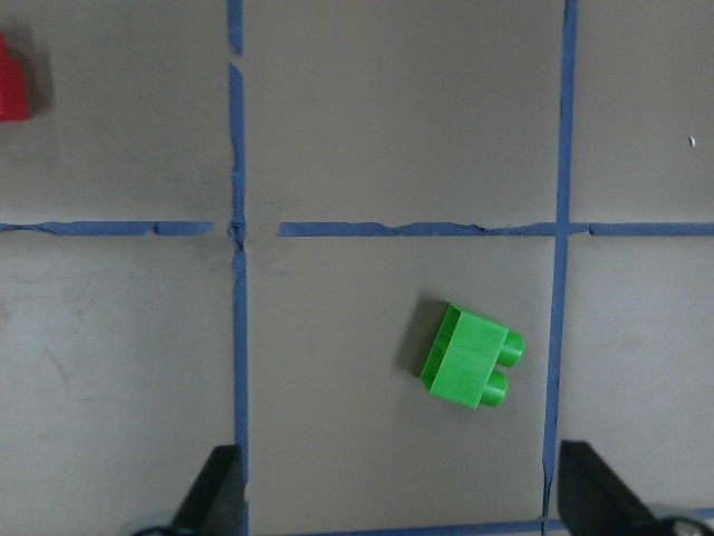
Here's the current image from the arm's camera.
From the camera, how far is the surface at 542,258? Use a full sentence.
From the look of it, the surface at 542,258 is 394 mm from the camera.
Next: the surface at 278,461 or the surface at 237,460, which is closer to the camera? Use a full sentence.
When the surface at 278,461 and the surface at 237,460 are compared by distance to the camera, the closer is the surface at 237,460.
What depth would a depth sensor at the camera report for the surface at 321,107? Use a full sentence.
The surface at 321,107 lies at roughly 365 mm from the camera.
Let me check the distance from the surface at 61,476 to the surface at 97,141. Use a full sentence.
The surface at 97,141 lies at a distance from the surface at 61,476 of about 245 mm.
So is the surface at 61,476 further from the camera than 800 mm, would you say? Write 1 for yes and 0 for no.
0
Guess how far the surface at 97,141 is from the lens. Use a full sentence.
The depth of the surface at 97,141 is 354 mm.
